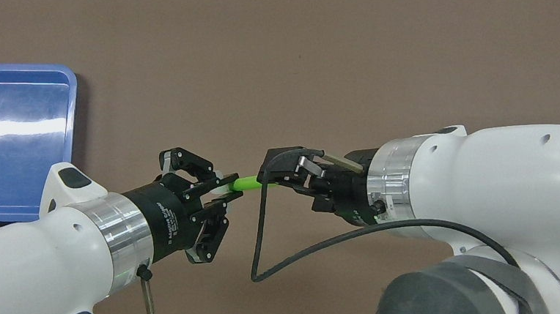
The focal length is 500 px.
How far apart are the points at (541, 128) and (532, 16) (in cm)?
68.2
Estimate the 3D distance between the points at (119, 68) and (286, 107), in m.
0.305
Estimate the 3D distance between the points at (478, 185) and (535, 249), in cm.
5.8
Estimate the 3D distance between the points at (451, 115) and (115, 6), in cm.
64.1
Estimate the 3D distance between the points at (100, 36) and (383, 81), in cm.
51.4
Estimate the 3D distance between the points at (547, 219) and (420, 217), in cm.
10.2
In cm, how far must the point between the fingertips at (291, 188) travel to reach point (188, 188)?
12.0
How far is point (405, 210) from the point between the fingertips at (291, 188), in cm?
21.5
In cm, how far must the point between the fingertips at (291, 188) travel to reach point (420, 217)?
22.2
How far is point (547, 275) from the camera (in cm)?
33.8
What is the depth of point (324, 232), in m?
0.859
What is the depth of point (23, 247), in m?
0.369
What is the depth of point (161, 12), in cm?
92.2
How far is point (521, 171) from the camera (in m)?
0.321
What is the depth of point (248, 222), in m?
0.861
